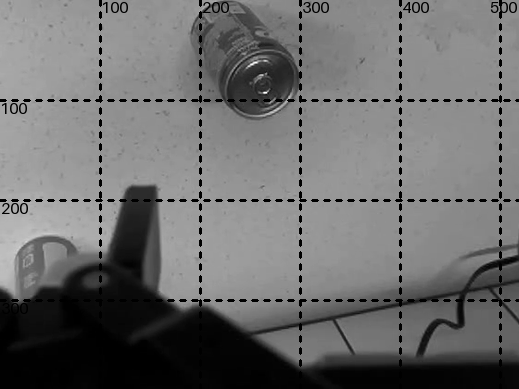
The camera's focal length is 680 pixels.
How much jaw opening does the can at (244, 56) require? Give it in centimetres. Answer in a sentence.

Side to side, the width of the can at (244, 56) is about 5.2 cm.

